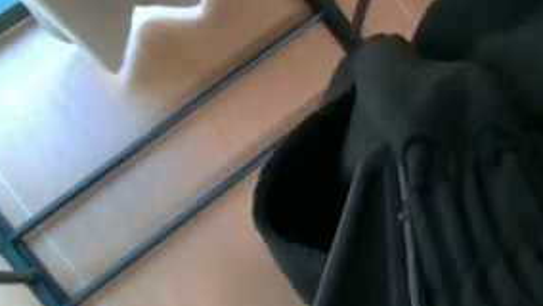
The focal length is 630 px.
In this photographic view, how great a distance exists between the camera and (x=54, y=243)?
4.203 feet

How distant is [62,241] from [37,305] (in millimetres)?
127

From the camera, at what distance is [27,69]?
52.42 inches

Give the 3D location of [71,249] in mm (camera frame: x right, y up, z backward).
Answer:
(-379, -189, -1278)

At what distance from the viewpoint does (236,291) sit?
1.252 metres

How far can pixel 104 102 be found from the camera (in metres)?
1.319

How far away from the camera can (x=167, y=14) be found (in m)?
1.350

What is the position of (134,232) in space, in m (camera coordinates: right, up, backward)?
(-0.262, -0.157, -1.279)

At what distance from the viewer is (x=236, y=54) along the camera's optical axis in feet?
4.383

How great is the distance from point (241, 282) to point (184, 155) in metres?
0.278

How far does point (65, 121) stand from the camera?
131.2cm

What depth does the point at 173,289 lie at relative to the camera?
1258 mm

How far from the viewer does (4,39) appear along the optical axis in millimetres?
1341

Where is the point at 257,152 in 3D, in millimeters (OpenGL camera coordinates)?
(-24, 1, -1293)

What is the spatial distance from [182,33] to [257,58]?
160 millimetres

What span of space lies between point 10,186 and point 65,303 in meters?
0.249
